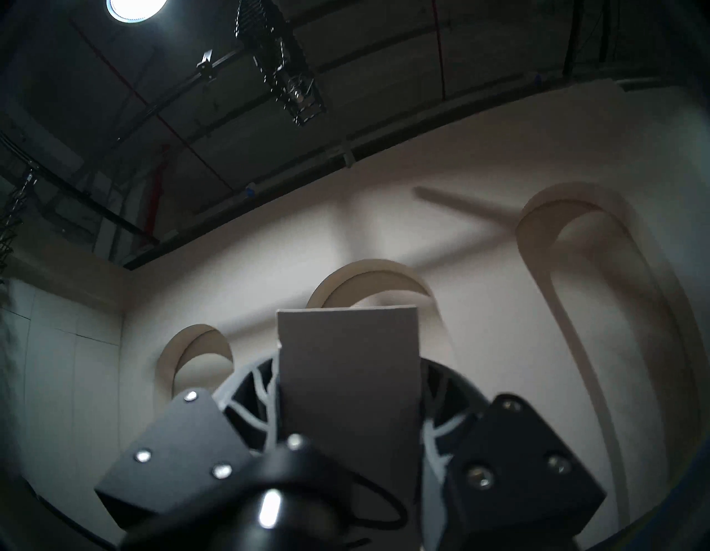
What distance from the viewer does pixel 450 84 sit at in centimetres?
334.4

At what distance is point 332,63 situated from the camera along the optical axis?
9.759ft

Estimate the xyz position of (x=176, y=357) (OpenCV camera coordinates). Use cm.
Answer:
(-138.6, 65.6, 200.0)

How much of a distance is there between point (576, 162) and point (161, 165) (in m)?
4.61

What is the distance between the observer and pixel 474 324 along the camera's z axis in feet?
4.25

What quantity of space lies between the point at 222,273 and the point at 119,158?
10.134ft

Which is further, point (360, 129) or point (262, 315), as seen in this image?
point (360, 129)

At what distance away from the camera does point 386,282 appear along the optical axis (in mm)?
1737

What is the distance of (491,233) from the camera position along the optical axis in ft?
4.74

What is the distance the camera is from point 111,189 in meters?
3.47

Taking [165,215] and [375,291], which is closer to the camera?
[375,291]

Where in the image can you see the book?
[347,384]

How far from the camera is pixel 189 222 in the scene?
2381 mm

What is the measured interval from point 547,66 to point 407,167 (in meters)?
3.50

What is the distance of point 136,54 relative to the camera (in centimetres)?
205.2

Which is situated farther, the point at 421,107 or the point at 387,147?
the point at 421,107

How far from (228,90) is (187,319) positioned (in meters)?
2.69

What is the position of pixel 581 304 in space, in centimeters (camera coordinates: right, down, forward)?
(125.8, 16.2, 131.2)
